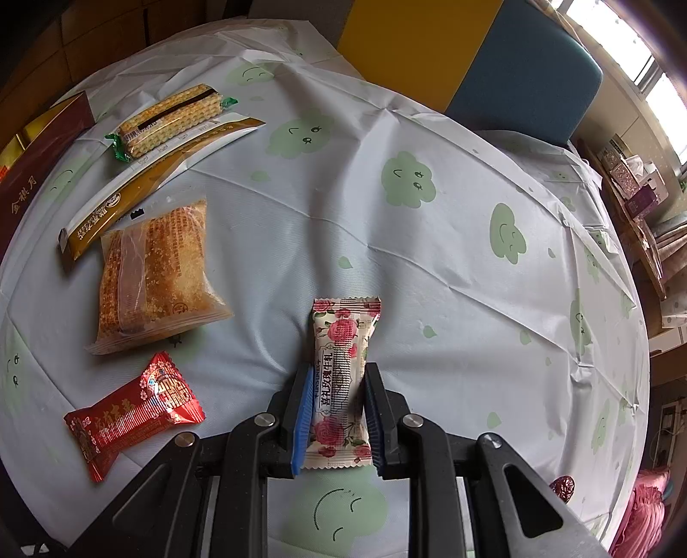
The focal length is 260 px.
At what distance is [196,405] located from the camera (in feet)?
0.328

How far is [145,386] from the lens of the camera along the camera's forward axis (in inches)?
3.39

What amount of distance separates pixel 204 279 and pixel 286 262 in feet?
0.156

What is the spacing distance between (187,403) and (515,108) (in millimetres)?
893

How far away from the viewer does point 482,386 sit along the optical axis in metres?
0.134

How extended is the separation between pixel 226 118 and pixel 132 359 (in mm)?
191

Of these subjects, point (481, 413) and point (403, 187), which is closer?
point (481, 413)

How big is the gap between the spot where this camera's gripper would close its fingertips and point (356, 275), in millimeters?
52

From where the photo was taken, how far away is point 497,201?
199mm

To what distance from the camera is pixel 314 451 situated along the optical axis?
0.333 ft

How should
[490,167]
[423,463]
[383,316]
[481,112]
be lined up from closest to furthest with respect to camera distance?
[423,463]
[383,316]
[490,167]
[481,112]

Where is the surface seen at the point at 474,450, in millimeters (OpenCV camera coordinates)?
(44, 48, 66)

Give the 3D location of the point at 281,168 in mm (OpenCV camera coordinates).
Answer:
(-37, -87, 158)

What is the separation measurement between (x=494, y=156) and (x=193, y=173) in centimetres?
30.1

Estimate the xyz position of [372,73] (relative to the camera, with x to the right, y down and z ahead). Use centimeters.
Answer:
(10.1, -66.1, 55.5)

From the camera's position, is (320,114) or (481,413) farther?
(320,114)

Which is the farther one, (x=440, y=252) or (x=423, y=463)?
(x=440, y=252)

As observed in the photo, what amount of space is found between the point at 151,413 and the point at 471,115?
2.875 ft

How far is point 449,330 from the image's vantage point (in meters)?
0.142

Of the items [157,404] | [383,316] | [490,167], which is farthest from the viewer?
[490,167]

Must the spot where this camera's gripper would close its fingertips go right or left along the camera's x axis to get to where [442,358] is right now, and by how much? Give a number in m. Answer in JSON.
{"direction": "right", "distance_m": 0.057}

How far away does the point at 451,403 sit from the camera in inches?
5.01

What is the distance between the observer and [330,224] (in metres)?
0.149

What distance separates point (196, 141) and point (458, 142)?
0.804ft

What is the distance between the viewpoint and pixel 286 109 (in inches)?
7.28

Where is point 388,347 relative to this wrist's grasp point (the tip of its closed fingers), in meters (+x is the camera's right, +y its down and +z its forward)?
(0.025, -0.012, 0.002)

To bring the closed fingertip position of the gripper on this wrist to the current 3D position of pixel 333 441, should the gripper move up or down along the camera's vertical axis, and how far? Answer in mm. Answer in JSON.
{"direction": "down", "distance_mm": 25}
